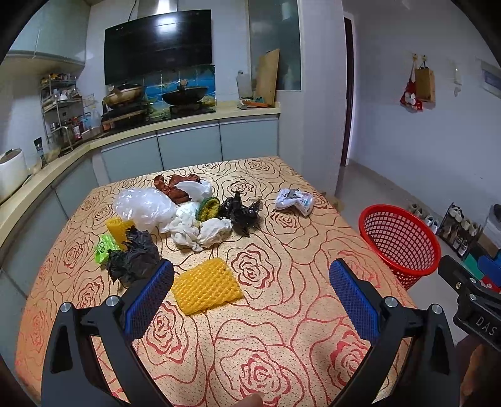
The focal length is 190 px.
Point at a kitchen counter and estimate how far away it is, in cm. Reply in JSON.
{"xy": [150, 128], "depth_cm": 88.7}
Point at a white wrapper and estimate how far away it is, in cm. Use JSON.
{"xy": [296, 200], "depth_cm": 32.7}
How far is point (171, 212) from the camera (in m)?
0.296
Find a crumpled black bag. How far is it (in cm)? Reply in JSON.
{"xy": [135, 257], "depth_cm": 19.4}
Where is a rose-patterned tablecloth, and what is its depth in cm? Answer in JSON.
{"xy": [276, 313], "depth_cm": 19.4}
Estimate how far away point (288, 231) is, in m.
0.313
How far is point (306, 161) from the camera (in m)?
1.038
